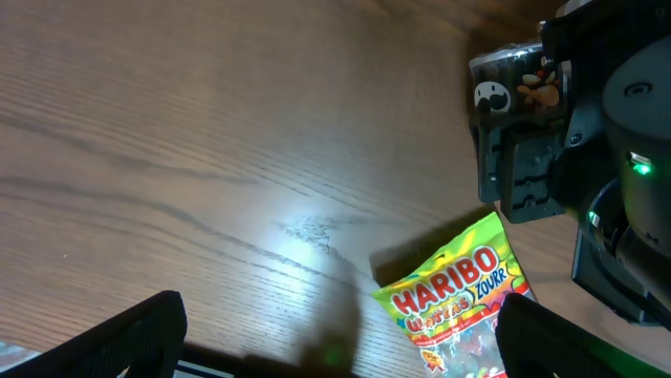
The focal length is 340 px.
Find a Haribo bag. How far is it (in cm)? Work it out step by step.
Location: (441, 303)
Edges: (419, 348), (524, 276)
Apparent span = √((524 - 419)² + (348 - 276)²) = 127 px
Actual span ≈ 12.5 cm
Depth = focal length · actual span / apparent span = 340 · 12.5 / 127 = 33.5 cm
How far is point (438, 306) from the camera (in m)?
0.325
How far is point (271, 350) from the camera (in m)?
0.378
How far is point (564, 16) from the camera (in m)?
0.180
